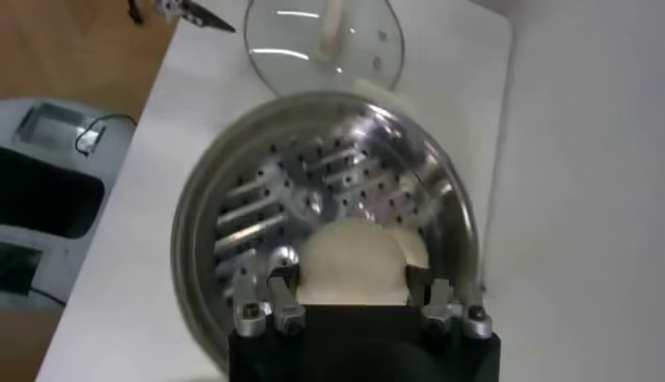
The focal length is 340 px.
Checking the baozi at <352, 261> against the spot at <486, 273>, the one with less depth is the baozi at <352, 261>.
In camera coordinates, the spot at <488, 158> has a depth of 0.616 m.
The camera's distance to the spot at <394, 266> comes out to 0.229 m.
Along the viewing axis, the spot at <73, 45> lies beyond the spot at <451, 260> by 0.839 m.
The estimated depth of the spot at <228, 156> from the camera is 0.363 m.
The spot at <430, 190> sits 0.380 m from the camera.
